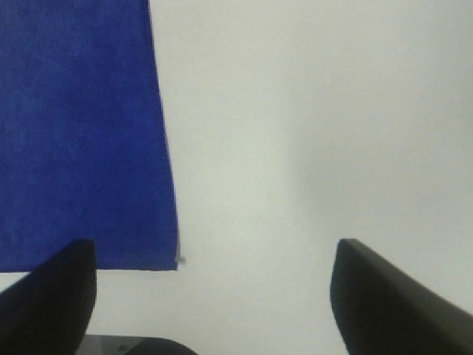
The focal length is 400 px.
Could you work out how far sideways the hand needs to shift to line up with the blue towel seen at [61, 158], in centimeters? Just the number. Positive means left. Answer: 11.8
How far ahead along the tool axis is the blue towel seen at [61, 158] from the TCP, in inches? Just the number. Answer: 8.3
